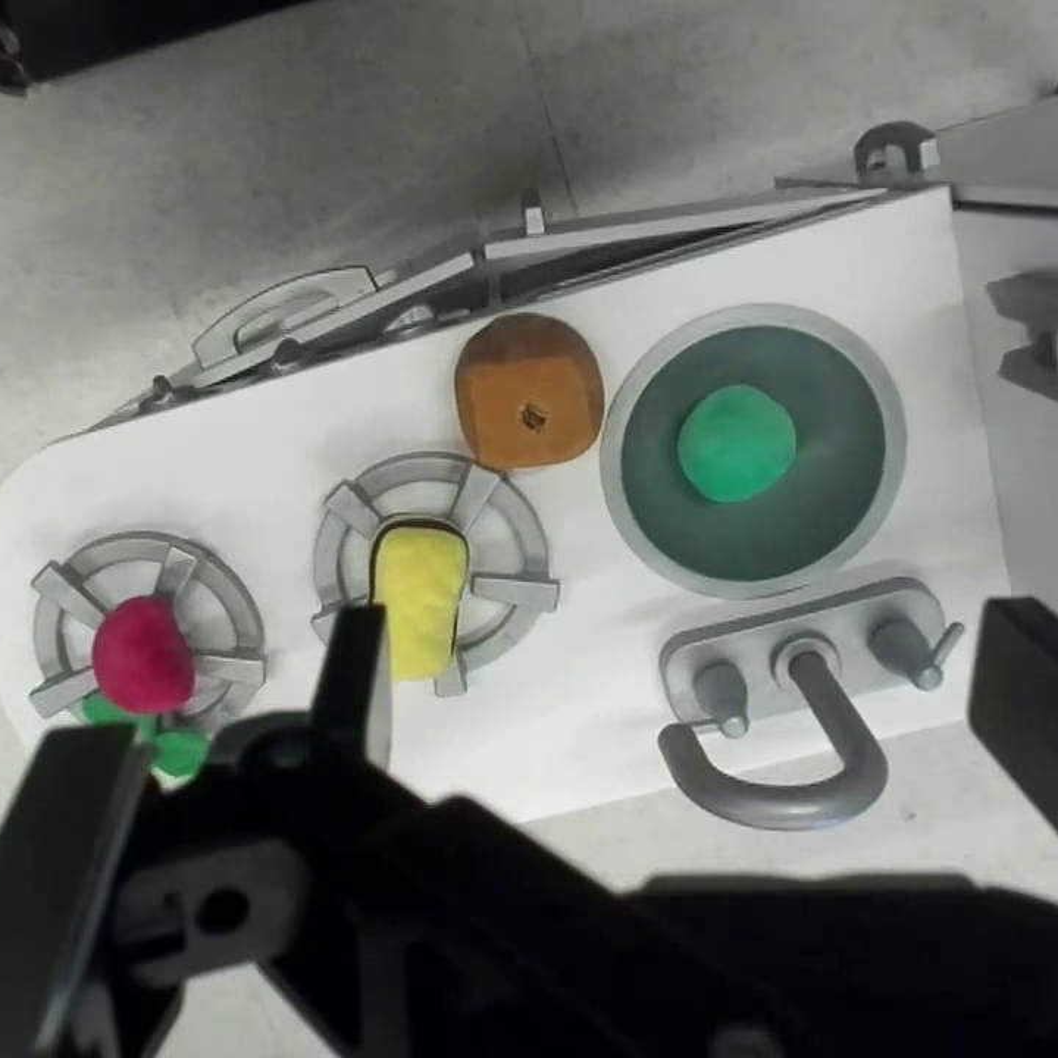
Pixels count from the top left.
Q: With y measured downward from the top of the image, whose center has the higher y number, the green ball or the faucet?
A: the faucet
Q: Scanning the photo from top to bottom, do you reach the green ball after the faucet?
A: no
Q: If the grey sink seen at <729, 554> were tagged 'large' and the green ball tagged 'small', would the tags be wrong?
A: no
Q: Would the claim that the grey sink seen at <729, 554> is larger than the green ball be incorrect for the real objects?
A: no
